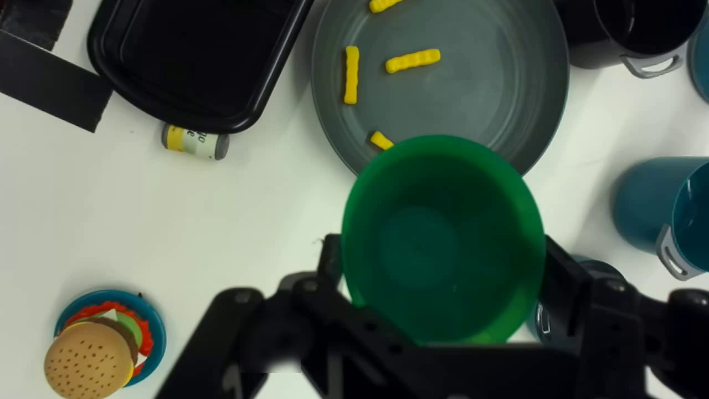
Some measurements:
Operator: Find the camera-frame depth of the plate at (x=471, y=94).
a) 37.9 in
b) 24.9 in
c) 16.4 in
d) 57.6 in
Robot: c
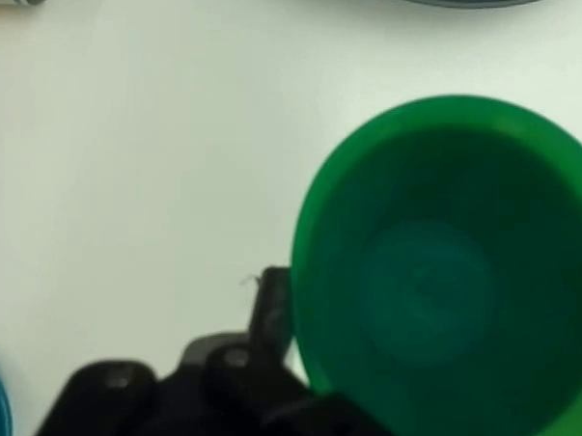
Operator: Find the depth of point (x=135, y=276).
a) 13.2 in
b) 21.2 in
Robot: a
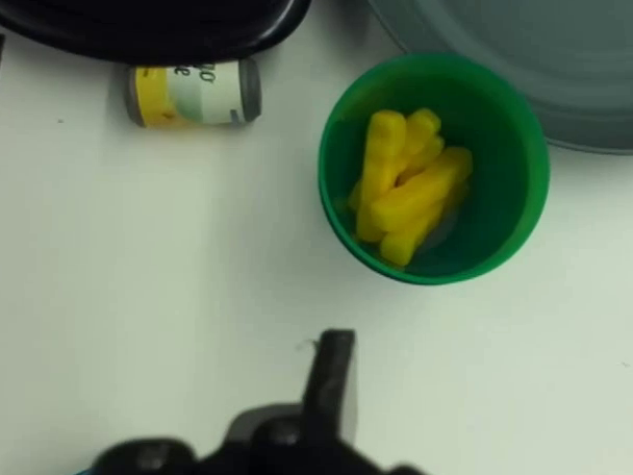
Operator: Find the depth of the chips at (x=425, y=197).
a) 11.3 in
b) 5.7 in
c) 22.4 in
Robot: a
